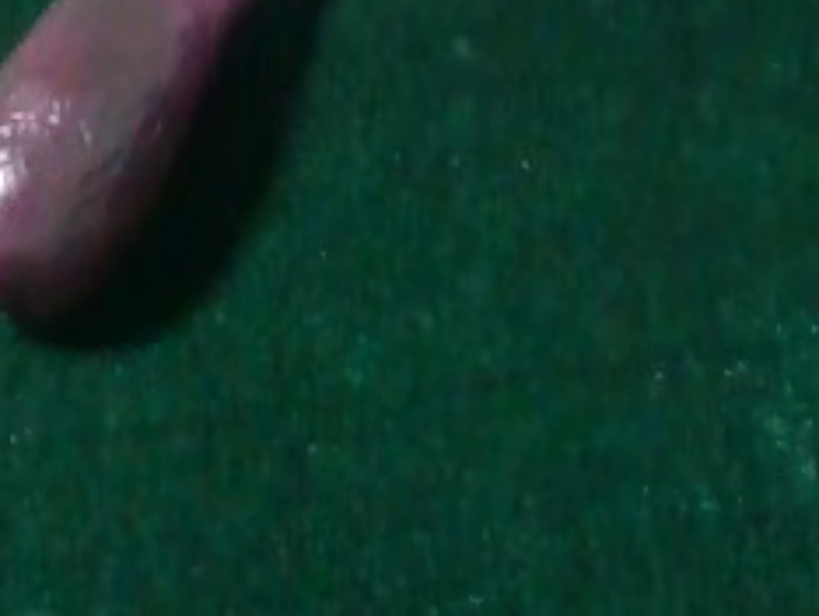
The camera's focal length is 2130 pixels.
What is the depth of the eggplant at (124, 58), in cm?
48.7
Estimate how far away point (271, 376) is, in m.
0.479
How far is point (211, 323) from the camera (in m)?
0.490
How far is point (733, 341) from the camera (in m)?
0.482
